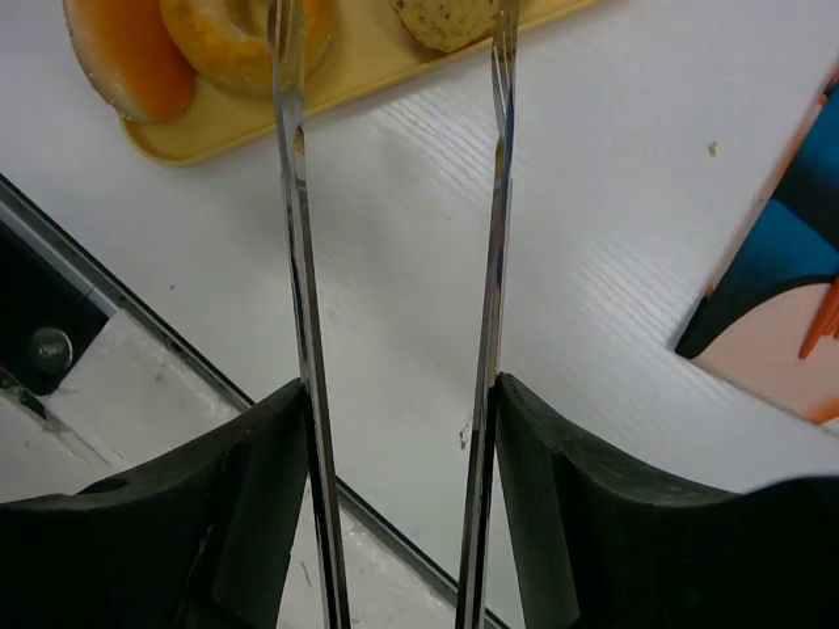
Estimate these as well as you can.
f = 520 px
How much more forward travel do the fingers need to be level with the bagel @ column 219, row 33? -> ~19.0 centimeters
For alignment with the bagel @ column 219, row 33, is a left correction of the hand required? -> yes
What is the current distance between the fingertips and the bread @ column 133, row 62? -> ~22.6 centimeters
